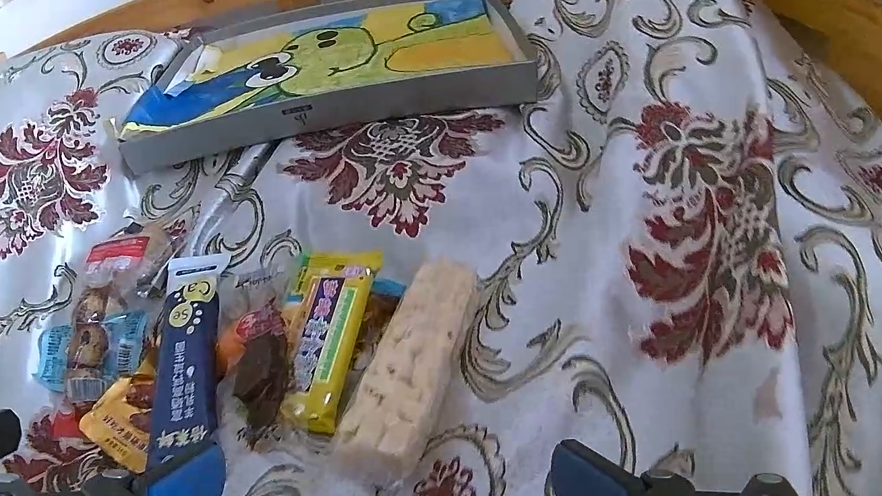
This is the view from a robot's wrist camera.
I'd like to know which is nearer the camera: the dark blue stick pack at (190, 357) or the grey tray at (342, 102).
The dark blue stick pack

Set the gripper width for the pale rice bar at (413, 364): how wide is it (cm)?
Roughly 4.0 centimetres

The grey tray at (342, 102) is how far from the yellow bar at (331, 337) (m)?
Roughly 0.192 metres

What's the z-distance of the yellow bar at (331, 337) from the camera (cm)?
Roughly 26.8 centimetres

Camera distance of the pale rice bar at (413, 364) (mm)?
Roughly 237 millimetres

